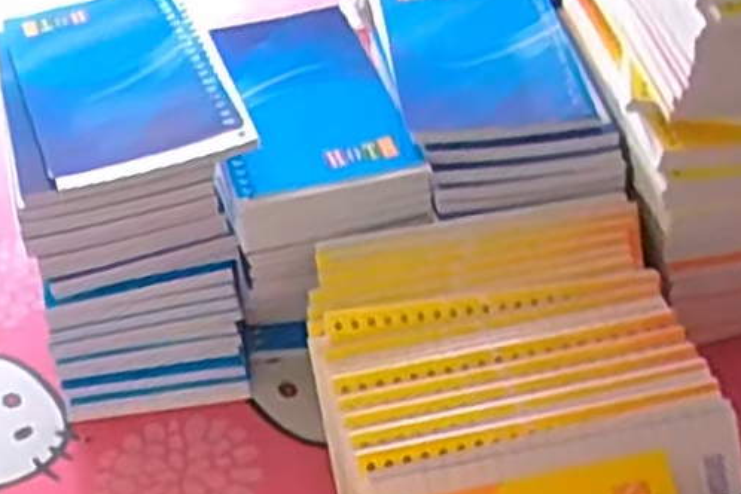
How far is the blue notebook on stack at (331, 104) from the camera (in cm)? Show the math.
Edge pixels: (225, 172), (410, 135)
Physical span ≈ 8.6 cm
Apparent span = sqrt((410 - 225)^2 + (172 - 135)^2) = 189 px
Focal length ≈ 1040 px
Distance from the camera = focal length * physical span / apparent span = 1040 * 8.6 / 189 = 47.3 cm
